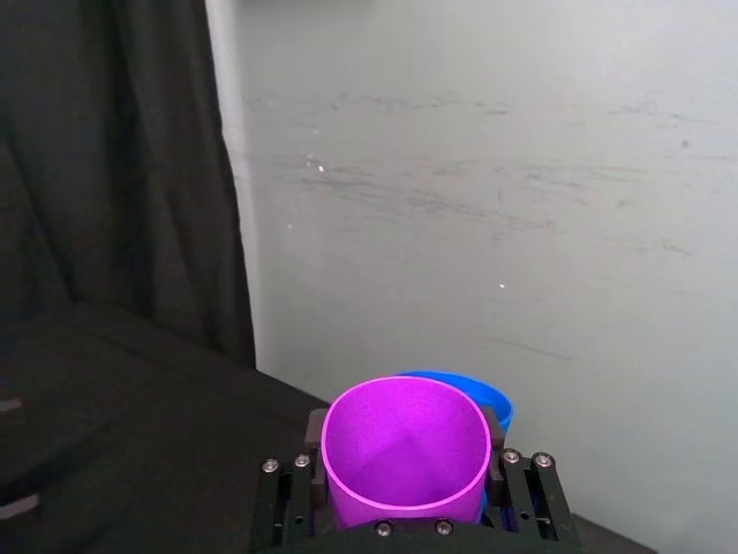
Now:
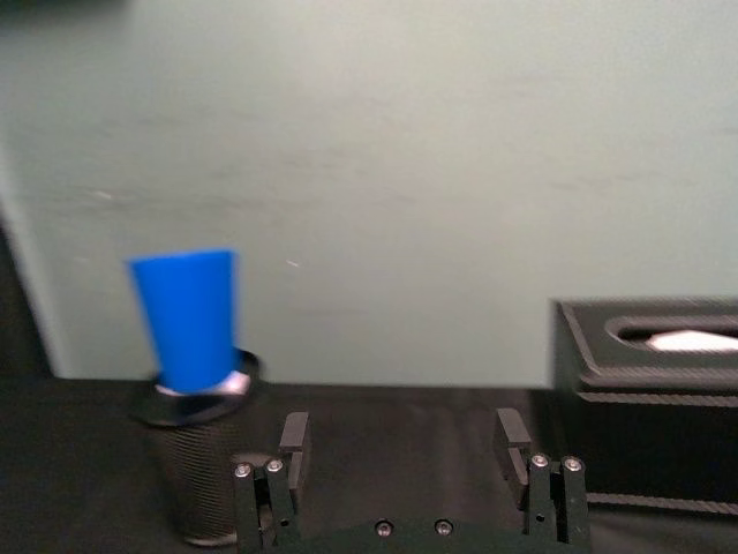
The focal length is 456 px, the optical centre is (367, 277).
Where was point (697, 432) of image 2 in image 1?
out of view
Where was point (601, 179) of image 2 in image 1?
out of view
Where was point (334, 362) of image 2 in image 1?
[523, 401]
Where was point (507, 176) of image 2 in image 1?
out of view
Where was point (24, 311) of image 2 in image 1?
[236, 264]
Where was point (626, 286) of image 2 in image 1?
out of view
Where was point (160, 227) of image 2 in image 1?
[369, 213]
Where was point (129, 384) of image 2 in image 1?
[319, 406]
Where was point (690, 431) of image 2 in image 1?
out of view
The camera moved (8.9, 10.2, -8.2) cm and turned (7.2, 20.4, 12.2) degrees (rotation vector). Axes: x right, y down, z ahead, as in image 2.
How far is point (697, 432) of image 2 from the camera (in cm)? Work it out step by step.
Match in image 1: out of view, so can't triangulate
Estimated depth ≈ 25.7 cm
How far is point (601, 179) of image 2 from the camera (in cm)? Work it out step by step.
Match in image 1: out of view, so can't triangulate
Estimated depth ≈ 62.8 cm
